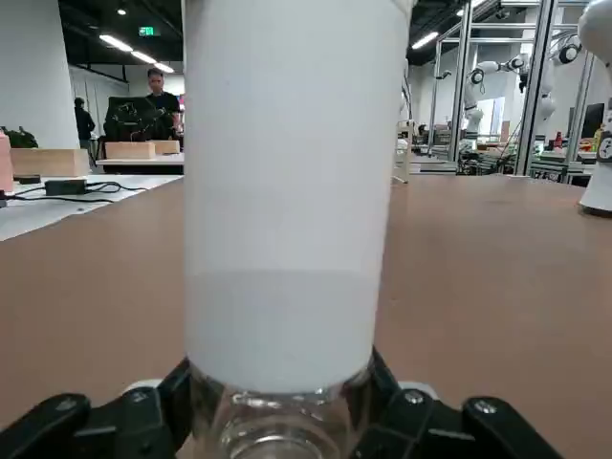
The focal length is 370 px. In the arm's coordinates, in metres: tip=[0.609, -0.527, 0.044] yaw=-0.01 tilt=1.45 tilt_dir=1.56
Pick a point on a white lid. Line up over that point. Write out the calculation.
White lid: at (288, 190)
Where the gripper would land: (290, 450)
Gap right in the picture ≈ 0.005 m
Gap up in the picture ≈ -0.056 m (measured parallel to the ground, though from here the point appears above the landing spot)
Picture right, in the arm's axes = (cos(yaw), sin(yaw)) = (cos(-0.01), sin(-0.01)) = (1.000, -0.010)
Picture up, in the arm's axes = (-sin(yaw), cos(yaw)) = (0.010, 1.000)
Move = gap right × picture right + gap up × picture up = 0.005 × (1.000, -0.010) + (-0.056) × (0.010, 1.000) = (0.004, -0.056) m
Goal = tip + move = (0.609, -0.527) + (0.004, -0.056) = (0.613, -0.583) m
Distance to move = √(0.004² + (-0.056)²) = 0.056 m
Lined up before the move (within 0.02 m)? 0.056 ≥ 0.02, so no
